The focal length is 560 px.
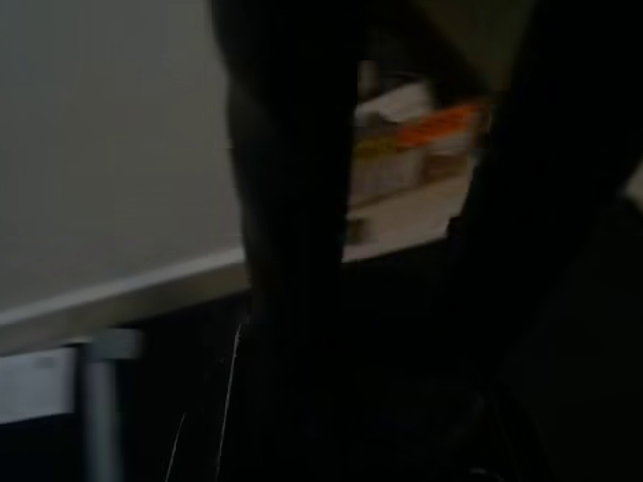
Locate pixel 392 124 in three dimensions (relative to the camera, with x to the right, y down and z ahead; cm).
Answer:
(9.0, -14.9, 70.1)

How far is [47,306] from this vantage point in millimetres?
582

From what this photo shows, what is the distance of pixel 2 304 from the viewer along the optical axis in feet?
1.837

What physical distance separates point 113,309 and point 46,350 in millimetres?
91

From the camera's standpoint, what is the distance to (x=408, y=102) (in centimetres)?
70.7

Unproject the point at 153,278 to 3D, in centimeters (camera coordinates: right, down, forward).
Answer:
(-18.6, 4.1, 60.3)

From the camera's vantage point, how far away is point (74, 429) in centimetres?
56.9

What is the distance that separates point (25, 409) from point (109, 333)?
113mm

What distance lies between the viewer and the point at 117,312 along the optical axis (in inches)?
24.45

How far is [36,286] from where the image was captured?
55.6cm

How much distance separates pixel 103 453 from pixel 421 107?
54.0cm

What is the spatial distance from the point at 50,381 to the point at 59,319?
0.067m

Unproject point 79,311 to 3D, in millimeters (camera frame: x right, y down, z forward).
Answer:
(-268, 77, 601)

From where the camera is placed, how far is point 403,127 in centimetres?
69.7

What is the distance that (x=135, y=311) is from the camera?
0.629 meters

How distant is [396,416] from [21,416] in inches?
24.71

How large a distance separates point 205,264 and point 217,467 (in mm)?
557

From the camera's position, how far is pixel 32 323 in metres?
0.593
